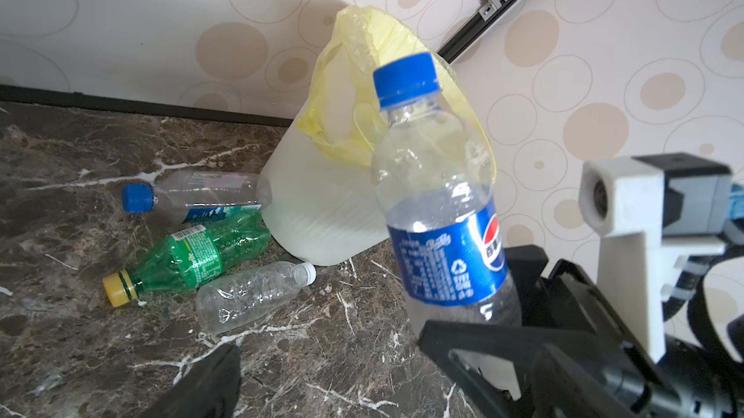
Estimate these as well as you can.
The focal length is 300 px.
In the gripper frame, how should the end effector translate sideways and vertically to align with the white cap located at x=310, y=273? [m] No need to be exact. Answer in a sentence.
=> Go 0.11 m to the left and 0.21 m down.
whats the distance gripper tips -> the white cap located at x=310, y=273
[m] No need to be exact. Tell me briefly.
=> 0.37 m away.
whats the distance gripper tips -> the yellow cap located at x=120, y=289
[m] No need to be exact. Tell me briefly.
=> 0.32 m away.
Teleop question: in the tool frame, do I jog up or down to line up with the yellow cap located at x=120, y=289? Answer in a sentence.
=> Move down.
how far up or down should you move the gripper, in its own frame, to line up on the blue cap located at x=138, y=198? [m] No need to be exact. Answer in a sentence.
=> The up/down offset of the blue cap located at x=138, y=198 from the tool axis, in the gripper's frame, is 0.06 m down.
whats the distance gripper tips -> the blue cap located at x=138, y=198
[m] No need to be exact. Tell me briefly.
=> 0.36 m away.
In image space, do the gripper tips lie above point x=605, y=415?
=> Yes.
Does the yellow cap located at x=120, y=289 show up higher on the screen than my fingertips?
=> Yes.
